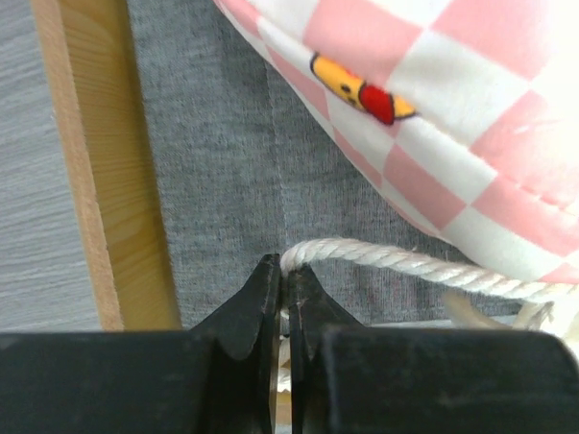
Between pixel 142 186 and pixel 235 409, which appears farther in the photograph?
pixel 142 186

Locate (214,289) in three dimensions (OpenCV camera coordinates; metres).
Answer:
(-0.031, 0.030, 0.173)

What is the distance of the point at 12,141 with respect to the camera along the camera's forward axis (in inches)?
10.13

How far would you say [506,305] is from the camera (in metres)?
0.157

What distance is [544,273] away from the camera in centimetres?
6.8

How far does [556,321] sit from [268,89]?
0.394ft

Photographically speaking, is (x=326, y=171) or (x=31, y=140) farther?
(x=31, y=140)

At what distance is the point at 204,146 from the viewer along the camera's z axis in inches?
6.33

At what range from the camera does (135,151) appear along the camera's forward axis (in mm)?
166

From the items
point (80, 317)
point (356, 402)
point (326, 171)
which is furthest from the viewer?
point (80, 317)

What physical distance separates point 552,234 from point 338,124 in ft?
0.133

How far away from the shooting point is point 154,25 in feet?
0.504

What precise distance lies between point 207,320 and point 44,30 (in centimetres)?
10.8

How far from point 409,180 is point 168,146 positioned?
11.3 cm

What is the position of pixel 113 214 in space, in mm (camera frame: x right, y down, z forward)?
(-63, -1, 148)

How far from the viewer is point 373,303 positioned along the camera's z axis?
169 millimetres

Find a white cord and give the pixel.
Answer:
(421, 265)

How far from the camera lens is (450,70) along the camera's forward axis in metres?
0.060
